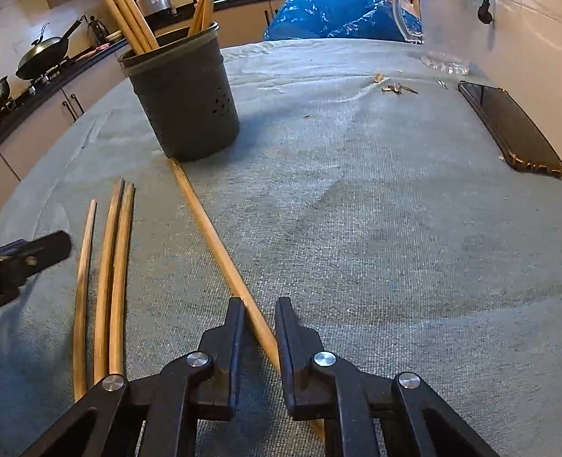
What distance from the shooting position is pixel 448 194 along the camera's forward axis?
0.160 metres

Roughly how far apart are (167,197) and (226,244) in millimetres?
71

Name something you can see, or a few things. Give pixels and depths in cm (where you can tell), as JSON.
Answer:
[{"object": "cloth", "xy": [397, 238], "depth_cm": 14.5}, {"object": "holder", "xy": [185, 103], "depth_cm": 17.8}, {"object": "slanted chopstick", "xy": [212, 233], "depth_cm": 16.1}, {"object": "phone", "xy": [509, 125]}, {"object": "clear jug", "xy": [432, 26]}, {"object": "wok", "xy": [42, 51]}]

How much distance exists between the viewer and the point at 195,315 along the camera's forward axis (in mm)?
132

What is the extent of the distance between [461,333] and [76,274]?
0.243 meters

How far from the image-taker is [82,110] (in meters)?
0.896

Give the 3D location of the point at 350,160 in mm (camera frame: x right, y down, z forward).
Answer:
(50, -49, 191)

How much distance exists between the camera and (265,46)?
422 millimetres

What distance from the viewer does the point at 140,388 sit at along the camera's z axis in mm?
64

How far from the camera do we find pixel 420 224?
5.85 inches

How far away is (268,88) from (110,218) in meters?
0.221

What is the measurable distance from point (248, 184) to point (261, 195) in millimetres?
15

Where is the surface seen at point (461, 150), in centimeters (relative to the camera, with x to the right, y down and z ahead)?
(15.1, -6.5, 18.7)

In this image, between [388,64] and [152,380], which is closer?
[152,380]

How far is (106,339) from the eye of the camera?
0.407 feet

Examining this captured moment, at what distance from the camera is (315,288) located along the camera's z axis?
0.134 m

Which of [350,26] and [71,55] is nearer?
[350,26]
